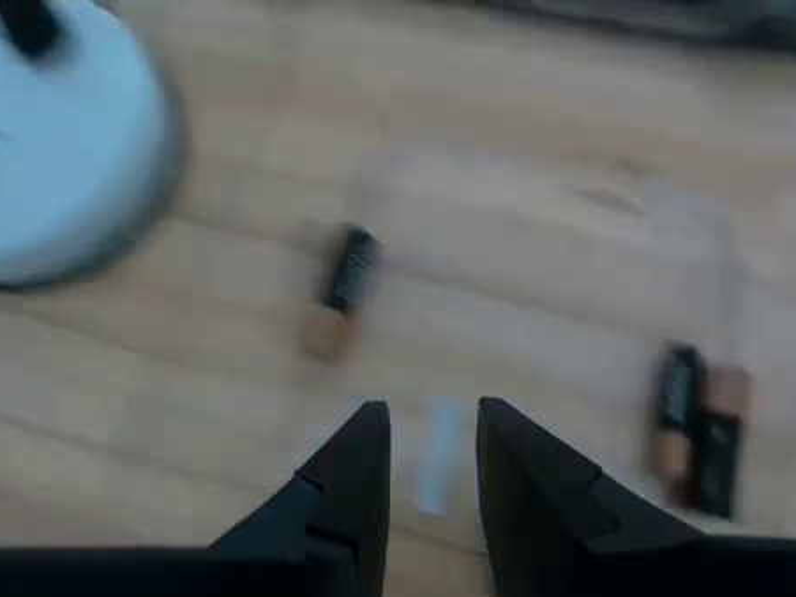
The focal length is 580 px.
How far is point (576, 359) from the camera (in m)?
0.203
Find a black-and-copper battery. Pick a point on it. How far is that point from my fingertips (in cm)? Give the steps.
Where the fingertips would meet: pixel (421, 419), depth ≈ 10.9 cm
Black-and-copper battery: pixel (329, 329), depth ≈ 20.9 cm
Forward = object depth - fingertip depth = 20.9 - 10.9 = 10.0 cm
Right of the fingertips ≈ -2.4 cm
Down from the fingertips ≈ -1.5 cm
Straight-line distance = √(forward² + right² + down²) = √(10.0² + (-2.4)² + (-1.5)²) = 10.4 cm
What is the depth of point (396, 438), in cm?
20.0
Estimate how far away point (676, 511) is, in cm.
18.5
